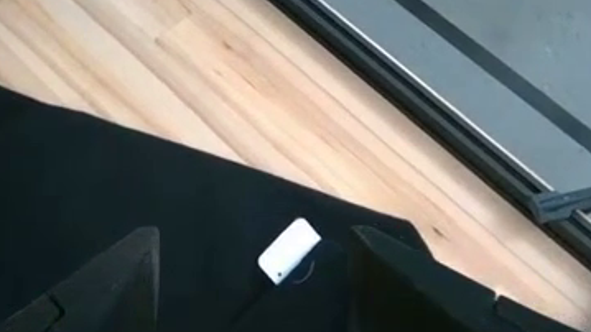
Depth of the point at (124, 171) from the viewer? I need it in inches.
The point at (124, 171) sits about 14.8 in away.
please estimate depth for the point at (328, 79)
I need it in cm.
About 46.3 cm.
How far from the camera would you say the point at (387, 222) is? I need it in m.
The camera is 0.410 m from the point at (387, 222).
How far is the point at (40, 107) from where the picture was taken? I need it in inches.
Maybe 14.9 in.
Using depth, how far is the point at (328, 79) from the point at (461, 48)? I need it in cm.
Straight line: 136.7 cm.
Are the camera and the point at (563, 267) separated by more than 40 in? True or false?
false
